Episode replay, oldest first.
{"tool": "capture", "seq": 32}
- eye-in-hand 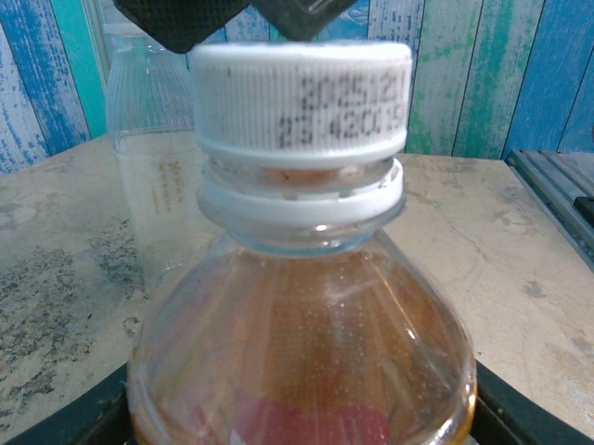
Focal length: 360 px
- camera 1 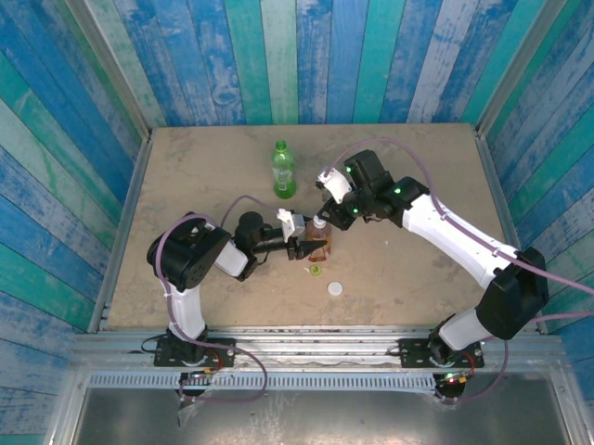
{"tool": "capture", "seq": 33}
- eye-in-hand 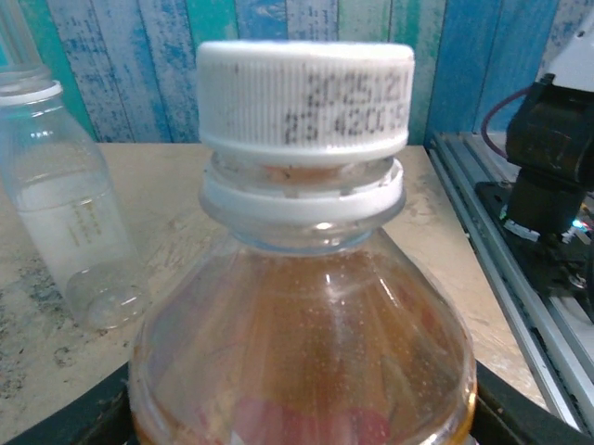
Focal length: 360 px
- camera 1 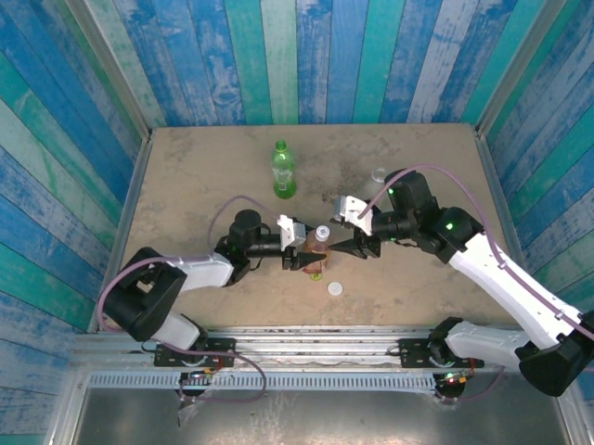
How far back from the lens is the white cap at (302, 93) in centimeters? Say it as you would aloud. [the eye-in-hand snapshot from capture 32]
four centimetres
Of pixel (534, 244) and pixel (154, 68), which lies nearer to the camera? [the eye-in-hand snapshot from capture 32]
pixel (154, 68)
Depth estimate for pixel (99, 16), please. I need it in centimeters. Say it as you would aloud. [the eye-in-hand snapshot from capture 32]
sixty-four centimetres
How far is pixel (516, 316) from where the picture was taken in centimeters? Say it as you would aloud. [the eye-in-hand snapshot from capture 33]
thirty-one centimetres
